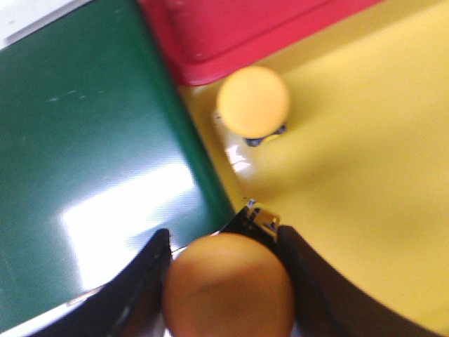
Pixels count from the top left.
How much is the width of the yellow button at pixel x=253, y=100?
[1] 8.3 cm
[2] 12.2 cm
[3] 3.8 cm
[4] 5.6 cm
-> [3]
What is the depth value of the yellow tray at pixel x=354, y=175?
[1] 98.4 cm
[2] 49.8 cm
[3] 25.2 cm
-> [3]
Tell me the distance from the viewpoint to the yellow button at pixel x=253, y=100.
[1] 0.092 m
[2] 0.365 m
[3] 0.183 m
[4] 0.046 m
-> [3]
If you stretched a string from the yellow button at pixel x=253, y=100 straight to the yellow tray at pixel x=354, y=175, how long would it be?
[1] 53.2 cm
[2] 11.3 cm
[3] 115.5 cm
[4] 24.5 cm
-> [2]
